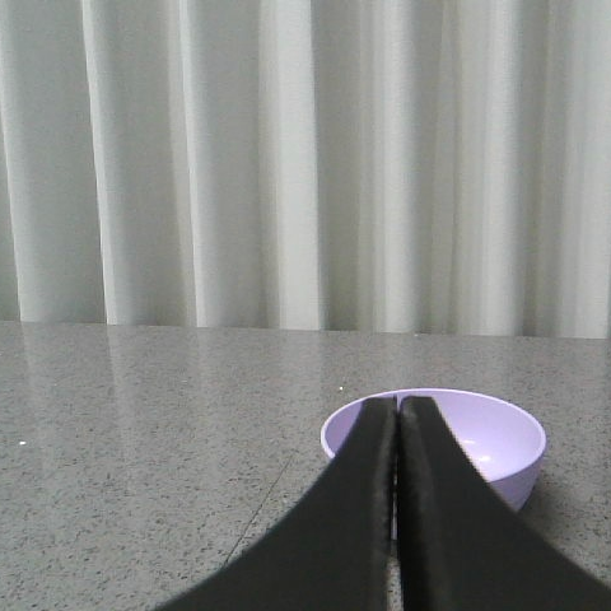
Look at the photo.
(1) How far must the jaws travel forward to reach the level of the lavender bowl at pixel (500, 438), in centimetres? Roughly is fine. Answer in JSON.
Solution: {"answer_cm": 24}
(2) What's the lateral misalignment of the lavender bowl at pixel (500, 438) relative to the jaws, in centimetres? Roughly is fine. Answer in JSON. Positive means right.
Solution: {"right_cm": 7}
